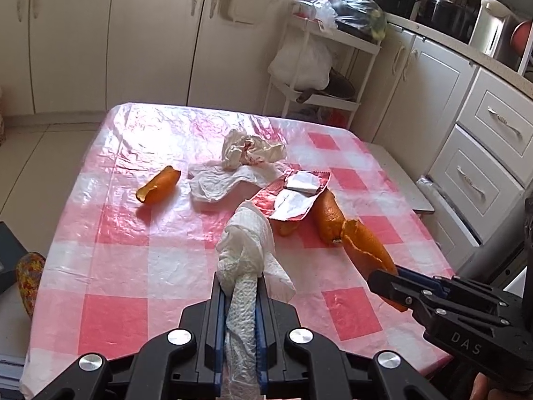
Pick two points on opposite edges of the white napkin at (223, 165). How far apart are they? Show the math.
Real size ≈ 13.6 cm
Opposite edges: (188, 176), (285, 147)
Apparent size = √((285 − 188)² + (176 − 147)²) = 101 px
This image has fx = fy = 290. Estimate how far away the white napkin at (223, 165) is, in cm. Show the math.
Distance = focal length × real size ÷ apparent size = 290 × 13.6 ÷ 101 = 39.0 cm
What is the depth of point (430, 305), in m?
0.140
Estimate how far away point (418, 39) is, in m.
0.778
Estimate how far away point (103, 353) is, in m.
0.178
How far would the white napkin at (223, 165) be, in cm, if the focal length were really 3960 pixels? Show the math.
Distance = focal length × real size ÷ apparent size = 3960 × 13.6 ÷ 101 = 533.2 cm
